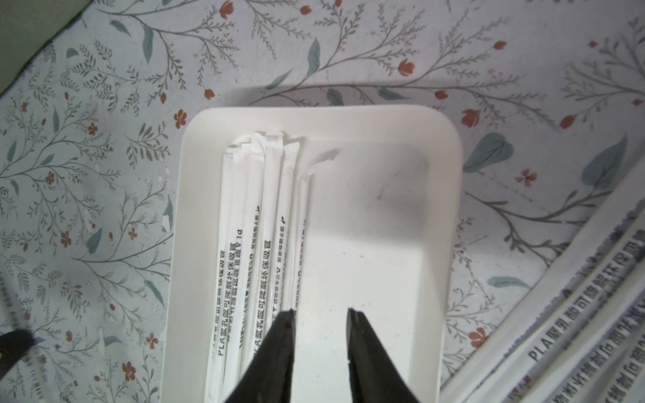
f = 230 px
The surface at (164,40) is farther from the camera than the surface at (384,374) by 17.1 cm.
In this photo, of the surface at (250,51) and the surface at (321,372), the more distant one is the surface at (250,51).
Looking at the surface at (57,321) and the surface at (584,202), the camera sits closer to the surface at (584,202).
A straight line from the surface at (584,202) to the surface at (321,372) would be 20.5 cm long.
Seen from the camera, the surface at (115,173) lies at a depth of 25.1 cm.
